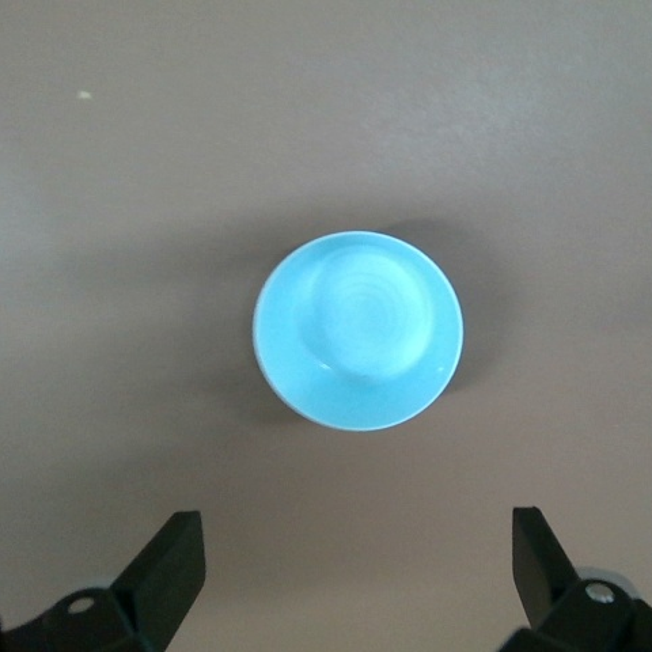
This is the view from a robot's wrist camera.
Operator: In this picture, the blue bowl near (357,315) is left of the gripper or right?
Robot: Left.
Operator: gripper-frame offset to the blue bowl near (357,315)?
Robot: 1.1 cm to the left, 4.6 cm up, 19.0 cm forward.
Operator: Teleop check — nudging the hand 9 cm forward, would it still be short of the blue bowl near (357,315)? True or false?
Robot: True.
